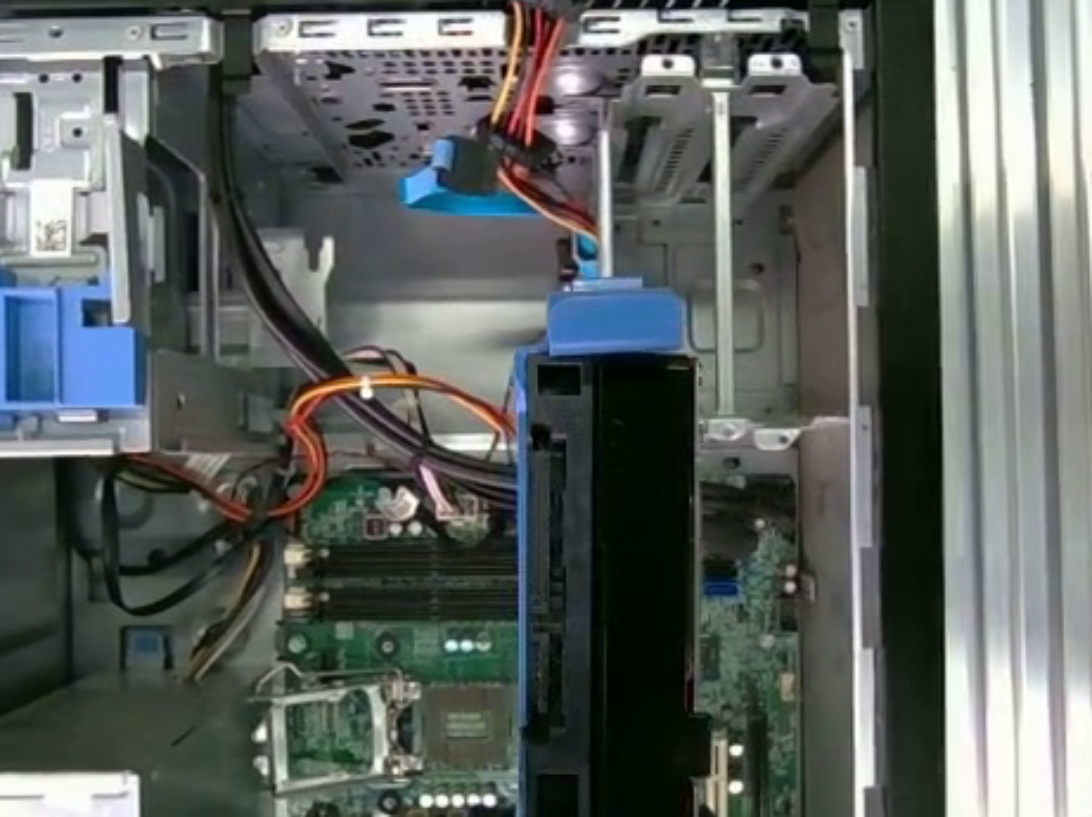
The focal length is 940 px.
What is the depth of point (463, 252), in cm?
46.4
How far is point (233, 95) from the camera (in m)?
0.320
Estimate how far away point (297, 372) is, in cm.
42.2
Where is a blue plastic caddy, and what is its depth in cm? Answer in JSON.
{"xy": [15, 337], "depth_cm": 29.6}
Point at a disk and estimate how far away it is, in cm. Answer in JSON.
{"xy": [607, 588], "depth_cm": 12.9}
